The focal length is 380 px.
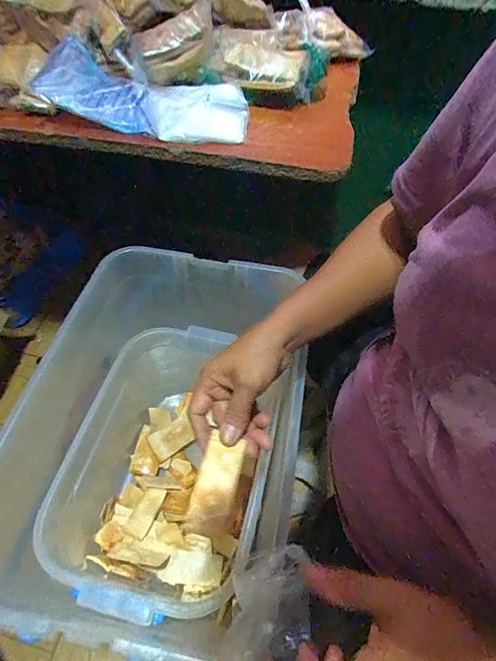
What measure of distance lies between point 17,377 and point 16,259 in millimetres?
421

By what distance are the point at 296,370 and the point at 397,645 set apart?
0.289 metres

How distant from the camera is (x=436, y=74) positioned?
0.599 metres

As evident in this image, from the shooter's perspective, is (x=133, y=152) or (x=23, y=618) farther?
(x=133, y=152)

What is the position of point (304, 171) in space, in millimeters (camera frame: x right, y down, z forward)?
(63, -177, 419)

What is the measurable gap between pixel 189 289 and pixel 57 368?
0.799 ft

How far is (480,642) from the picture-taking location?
0.724 feet

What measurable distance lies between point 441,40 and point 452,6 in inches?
1.73

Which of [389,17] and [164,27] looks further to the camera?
[389,17]

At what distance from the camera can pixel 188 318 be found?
70.5cm

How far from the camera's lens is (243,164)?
0.421 metres

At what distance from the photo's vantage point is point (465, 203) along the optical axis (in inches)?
9.44

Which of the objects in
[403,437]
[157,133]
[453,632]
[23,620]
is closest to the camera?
[453,632]

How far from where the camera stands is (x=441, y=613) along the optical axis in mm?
233

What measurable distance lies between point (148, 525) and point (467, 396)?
0.483m

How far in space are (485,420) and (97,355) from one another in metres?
0.550

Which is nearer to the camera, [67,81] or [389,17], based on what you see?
[67,81]

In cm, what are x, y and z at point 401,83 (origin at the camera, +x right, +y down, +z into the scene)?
(24.7, -39.7, 60.5)

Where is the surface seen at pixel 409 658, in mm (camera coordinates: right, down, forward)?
(93, 189, 217)

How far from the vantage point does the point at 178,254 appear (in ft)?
1.971

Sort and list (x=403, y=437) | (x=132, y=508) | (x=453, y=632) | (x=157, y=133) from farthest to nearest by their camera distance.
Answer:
1. (x=132, y=508)
2. (x=157, y=133)
3. (x=403, y=437)
4. (x=453, y=632)

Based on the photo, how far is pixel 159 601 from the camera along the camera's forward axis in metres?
0.381

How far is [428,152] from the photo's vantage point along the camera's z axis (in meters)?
0.291
